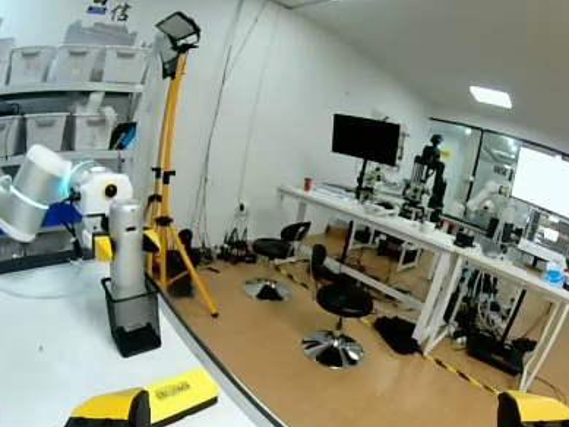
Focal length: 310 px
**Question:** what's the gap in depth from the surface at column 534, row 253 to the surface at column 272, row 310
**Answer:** The gap is 64 centimeters.

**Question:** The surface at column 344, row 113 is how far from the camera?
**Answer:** Roughly 378 centimeters from the viewpoint.

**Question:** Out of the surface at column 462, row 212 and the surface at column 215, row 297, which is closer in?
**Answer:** The surface at column 215, row 297 sits closer.

